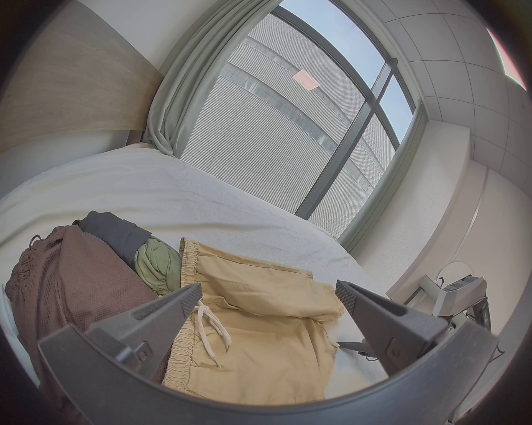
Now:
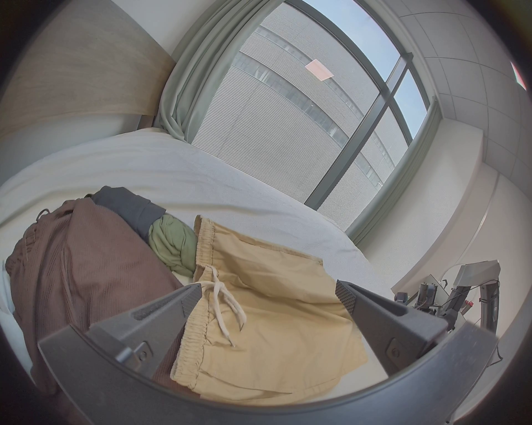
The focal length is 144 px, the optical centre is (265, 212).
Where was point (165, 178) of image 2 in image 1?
[152, 197]
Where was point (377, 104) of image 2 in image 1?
[363, 111]
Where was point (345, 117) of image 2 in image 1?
[333, 125]
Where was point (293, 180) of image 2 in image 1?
[284, 190]
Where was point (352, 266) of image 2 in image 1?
[345, 275]
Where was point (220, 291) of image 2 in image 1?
[205, 315]
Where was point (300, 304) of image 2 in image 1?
[287, 321]
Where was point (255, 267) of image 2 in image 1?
[238, 290]
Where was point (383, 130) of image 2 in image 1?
[370, 135]
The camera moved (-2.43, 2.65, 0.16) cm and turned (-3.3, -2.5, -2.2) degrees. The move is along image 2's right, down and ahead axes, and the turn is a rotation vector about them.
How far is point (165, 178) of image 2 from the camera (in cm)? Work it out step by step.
Match in image 1: (152, 197)
Lens distortion: too large to triangulate
Depth by eye ≈ 40.1 cm
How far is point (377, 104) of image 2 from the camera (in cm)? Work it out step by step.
Match in image 1: (363, 111)
Lens distortion: too large to triangulate
Depth by eye ≈ 106.2 cm
